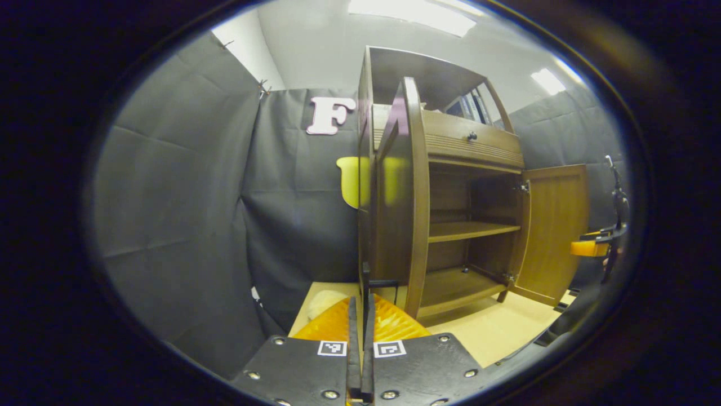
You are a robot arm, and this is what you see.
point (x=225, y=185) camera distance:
0.704 meters.
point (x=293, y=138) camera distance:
0.801 meters.
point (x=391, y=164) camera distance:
0.253 meters.
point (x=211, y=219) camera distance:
0.630 meters.
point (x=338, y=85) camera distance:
1.028 meters.
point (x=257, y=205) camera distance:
0.757 meters.
